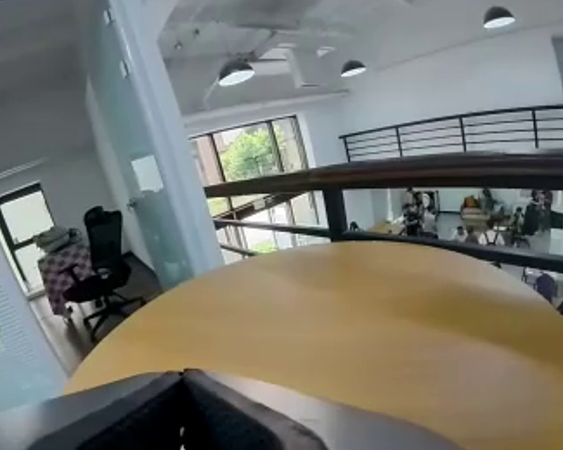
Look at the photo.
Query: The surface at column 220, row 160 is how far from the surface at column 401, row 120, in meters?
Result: 4.08 m.
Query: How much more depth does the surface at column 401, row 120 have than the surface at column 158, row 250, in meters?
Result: 4.19 m.
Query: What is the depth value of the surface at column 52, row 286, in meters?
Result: 1.75 m.
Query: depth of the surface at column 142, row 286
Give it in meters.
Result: 2.46 m.
